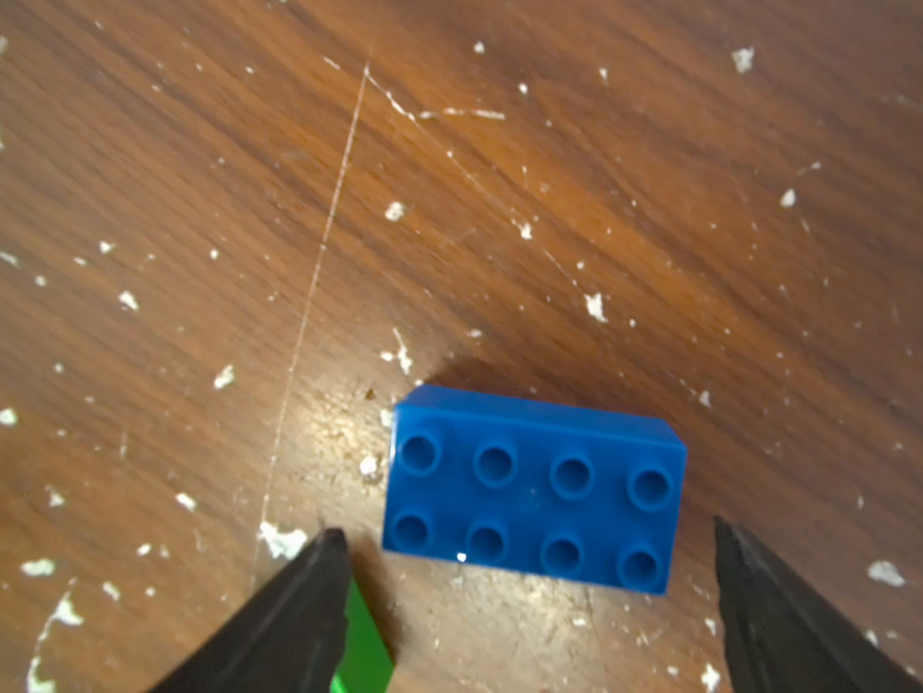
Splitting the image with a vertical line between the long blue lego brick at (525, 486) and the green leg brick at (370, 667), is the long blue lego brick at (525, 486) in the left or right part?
right
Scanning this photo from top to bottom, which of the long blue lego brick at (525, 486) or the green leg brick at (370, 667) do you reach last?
the green leg brick
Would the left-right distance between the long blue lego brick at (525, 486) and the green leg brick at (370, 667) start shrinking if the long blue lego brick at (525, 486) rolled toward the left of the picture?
yes
